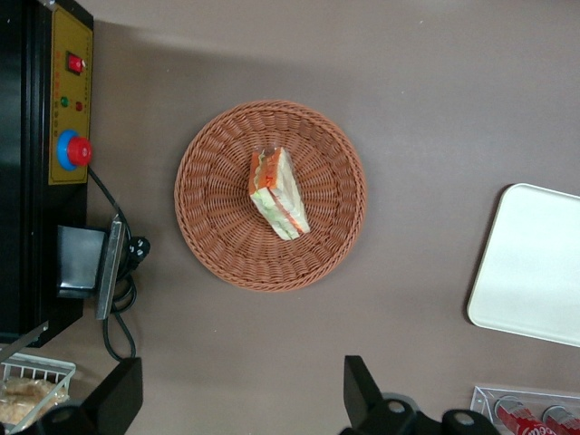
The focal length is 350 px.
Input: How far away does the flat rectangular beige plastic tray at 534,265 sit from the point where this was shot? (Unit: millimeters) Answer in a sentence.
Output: The camera sees the flat rectangular beige plastic tray at 534,265 at a depth of 622 millimeters.
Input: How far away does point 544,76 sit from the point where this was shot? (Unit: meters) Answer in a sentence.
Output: In camera coordinates, point 544,76 has a depth of 0.584 meters.
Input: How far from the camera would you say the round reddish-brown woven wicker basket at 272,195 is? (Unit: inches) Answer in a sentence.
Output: Seen from the camera, the round reddish-brown woven wicker basket at 272,195 lies at a depth of 18.7 inches.
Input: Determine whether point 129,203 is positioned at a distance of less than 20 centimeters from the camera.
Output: no
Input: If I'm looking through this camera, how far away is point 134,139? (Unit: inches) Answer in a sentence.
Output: The depth of point 134,139 is 22.0 inches.
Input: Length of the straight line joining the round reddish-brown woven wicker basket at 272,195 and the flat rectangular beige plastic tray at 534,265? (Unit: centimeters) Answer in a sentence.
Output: The flat rectangular beige plastic tray at 534,265 lies at a distance from the round reddish-brown woven wicker basket at 272,195 of about 49.4 centimeters.
